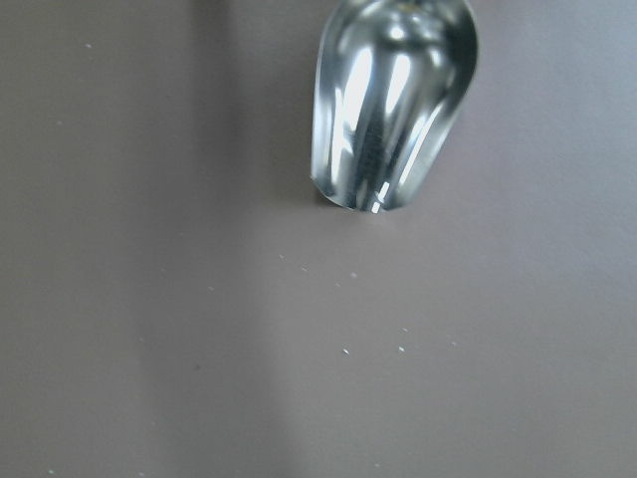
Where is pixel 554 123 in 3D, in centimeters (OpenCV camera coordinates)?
(16.6, -8.0, 32.5)

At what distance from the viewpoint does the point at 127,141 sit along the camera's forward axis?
322 mm

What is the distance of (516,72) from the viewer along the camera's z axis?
1.061 ft

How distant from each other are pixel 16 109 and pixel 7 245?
96 mm

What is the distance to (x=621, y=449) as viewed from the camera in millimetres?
336

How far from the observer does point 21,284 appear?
0.325 m

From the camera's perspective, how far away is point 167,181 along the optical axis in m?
0.324

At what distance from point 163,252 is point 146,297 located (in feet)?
0.112

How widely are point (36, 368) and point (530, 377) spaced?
1.167ft

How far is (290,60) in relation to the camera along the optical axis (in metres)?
0.321

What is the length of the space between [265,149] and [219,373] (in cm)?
16.3

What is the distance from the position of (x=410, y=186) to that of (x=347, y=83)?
7.8 cm

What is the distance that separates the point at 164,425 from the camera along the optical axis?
33.1 centimetres

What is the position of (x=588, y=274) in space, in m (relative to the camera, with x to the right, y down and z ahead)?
(0.193, 0.026, 0.330)

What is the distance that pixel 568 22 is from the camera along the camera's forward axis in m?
0.322

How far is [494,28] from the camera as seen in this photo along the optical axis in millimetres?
322

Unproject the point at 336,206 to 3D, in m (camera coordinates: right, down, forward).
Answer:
(0.012, -0.022, 0.326)

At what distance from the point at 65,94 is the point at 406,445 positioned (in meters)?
0.348
